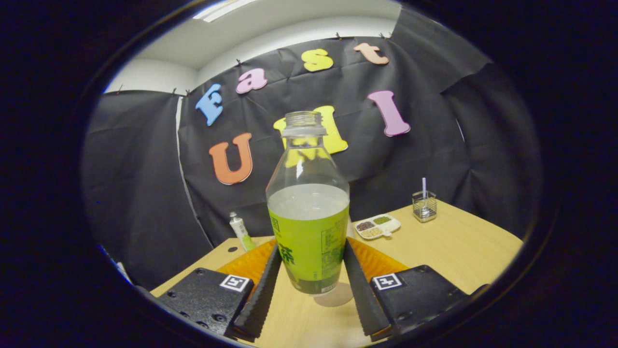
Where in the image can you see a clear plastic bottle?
[309, 212]

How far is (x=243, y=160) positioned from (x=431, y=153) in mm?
1050

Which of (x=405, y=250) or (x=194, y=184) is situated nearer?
(x=405, y=250)

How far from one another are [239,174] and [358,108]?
2.530 feet

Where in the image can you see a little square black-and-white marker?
(235,282)

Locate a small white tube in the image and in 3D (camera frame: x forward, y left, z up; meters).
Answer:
[240, 231], at (0.569, 0.307, -0.262)

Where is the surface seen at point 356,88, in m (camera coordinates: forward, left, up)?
(0.701, -0.236, 0.562)

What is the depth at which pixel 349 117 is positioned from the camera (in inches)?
28.38

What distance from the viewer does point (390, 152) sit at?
693 millimetres

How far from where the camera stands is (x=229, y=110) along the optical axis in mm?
810

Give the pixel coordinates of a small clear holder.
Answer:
(424, 205)

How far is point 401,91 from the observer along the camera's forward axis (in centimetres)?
64.6

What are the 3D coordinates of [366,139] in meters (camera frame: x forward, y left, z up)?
(0.706, -0.259, 0.209)

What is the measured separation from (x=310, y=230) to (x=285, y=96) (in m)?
0.905

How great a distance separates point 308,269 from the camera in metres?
0.102

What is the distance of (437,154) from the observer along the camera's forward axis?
641 mm

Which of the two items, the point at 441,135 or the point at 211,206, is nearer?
the point at 441,135

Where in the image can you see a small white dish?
[377,226]

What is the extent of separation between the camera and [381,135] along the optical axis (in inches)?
27.22

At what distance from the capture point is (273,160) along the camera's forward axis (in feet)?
2.619

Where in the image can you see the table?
(458,251)

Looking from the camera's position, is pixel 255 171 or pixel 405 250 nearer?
pixel 405 250

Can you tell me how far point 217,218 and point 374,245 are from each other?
91.2 centimetres
